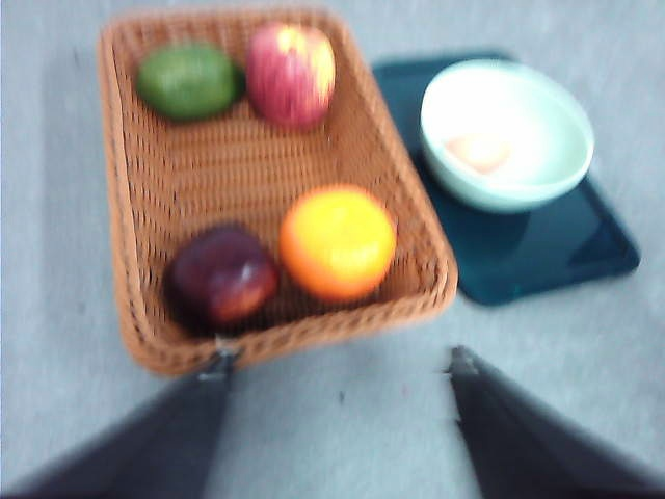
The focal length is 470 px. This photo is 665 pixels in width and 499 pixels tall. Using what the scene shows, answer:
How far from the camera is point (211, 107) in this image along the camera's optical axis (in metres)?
0.369

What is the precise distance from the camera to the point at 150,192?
0.318 meters

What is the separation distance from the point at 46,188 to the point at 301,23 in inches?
9.54

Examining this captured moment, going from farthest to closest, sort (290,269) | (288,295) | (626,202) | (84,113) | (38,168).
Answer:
(626,202), (84,113), (38,168), (288,295), (290,269)

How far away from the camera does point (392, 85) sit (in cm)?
45.9

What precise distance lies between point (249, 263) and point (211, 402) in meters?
0.173

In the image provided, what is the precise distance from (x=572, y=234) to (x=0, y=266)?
0.432m

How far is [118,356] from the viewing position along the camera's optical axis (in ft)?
0.993

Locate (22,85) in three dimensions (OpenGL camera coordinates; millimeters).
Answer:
(-273, 138, -399)

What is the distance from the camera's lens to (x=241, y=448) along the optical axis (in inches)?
11.24

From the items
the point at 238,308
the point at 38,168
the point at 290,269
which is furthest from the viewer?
the point at 38,168

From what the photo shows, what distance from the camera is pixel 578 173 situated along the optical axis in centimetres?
34.6

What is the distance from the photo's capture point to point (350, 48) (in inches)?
15.14

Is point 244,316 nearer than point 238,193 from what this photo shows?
Yes

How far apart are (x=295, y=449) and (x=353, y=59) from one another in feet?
0.953

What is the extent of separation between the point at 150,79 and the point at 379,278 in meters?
0.223

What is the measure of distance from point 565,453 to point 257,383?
0.252 m

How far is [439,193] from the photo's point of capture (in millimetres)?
403

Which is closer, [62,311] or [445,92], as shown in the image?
[62,311]

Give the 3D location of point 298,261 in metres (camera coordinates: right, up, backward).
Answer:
(-0.029, -0.008, -0.288)

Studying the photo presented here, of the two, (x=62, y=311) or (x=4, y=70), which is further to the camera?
(x=4, y=70)

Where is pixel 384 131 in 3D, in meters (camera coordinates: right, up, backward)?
(0.029, 0.086, -0.346)

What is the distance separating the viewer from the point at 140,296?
0.258m
